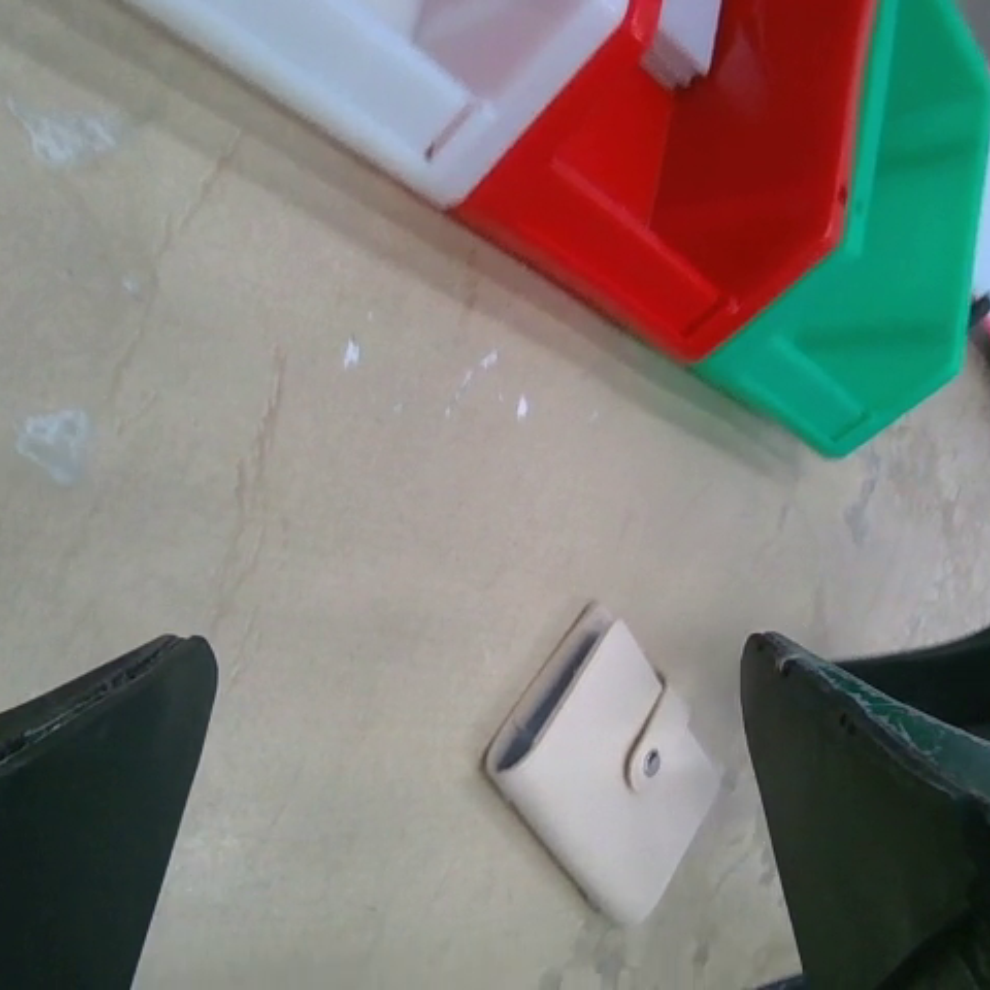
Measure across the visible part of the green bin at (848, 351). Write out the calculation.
True size ~ 18.3 cm
Opposite edges: (794, 430), (985, 62)
Size in the image = sqrt((985 - 794)**2 + (430 - 62)**2) = 415 px
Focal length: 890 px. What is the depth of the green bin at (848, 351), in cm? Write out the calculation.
Depth = focal length * true size / size in the image = 890 * 18.3 / 415 = 39.2 cm
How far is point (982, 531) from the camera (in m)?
0.641
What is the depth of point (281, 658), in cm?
24.5
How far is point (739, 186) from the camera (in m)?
0.321
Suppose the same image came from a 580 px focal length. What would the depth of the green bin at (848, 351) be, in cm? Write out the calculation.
Depth = focal length * true size / size in the image = 580 * 18.3 / 415 = 25.6 cm
